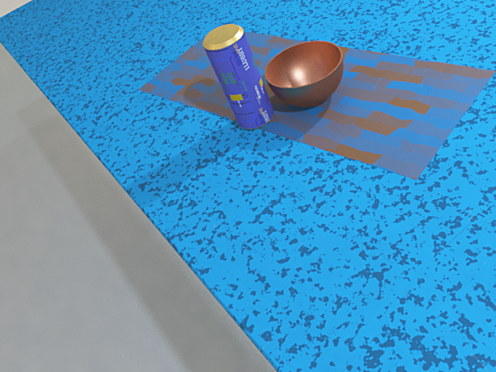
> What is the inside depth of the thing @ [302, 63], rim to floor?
5 cm.
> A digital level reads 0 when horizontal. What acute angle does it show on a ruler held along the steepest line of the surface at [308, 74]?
48°.
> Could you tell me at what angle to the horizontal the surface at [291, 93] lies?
85°.
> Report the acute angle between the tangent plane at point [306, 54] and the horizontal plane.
77°.
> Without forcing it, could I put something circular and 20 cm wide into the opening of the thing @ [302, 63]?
No.
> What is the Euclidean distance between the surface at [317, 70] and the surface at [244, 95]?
13 cm.
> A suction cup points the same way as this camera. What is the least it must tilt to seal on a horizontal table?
48°.
